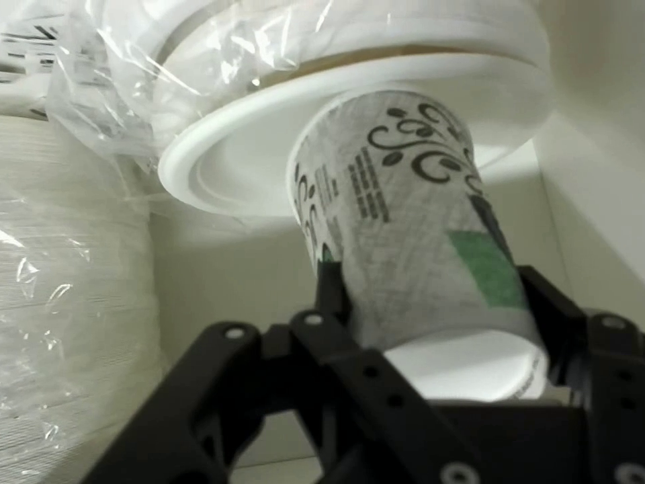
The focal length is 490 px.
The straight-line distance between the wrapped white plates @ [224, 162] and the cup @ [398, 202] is 16.1 cm.
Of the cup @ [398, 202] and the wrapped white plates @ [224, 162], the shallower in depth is the cup.
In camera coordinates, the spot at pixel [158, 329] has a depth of 38.7 cm.
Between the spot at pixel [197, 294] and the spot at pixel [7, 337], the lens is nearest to the spot at pixel [7, 337].
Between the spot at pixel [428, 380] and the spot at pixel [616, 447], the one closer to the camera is the spot at pixel [616, 447].
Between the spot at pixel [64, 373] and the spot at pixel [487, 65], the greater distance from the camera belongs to the spot at pixel [64, 373].
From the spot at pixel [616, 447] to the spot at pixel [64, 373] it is 29.5 cm.
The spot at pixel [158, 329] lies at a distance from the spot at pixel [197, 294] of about 7.6 cm.
